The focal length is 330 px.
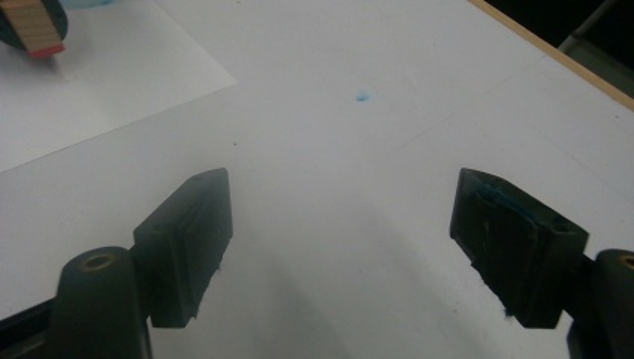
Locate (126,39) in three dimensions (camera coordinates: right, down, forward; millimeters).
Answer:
(-119, -88, 203)

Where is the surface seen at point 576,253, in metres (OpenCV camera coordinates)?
(0.054, 0.015, 0.067)

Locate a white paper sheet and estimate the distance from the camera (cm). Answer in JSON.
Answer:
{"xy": [112, 68], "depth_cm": 18.6}

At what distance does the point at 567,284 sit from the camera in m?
0.068

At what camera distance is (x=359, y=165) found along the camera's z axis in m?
0.191

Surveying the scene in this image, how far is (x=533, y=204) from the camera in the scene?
7.6 centimetres

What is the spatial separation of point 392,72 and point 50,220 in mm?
233

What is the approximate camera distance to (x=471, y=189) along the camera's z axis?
89 mm

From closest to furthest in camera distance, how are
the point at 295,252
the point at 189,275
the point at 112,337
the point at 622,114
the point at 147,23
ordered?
the point at 112,337, the point at 189,275, the point at 295,252, the point at 147,23, the point at 622,114

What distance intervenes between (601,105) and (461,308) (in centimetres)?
30.1

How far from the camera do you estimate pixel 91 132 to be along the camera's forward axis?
0.159 meters

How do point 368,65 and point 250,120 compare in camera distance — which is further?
point 368,65

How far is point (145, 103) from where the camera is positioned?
0.177 metres

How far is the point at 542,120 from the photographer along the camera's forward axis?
274 millimetres

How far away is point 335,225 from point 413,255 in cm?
4.2

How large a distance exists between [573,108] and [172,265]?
0.366 meters

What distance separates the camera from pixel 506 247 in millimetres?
77

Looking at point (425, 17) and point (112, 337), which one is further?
point (425, 17)
